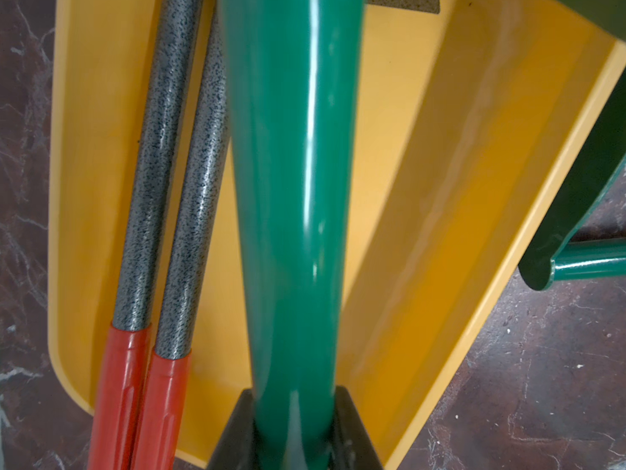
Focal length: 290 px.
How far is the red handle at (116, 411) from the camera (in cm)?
18.2
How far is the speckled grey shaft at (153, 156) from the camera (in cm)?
16.9
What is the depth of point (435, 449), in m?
0.258
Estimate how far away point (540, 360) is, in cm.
22.2
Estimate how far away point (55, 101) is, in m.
0.153
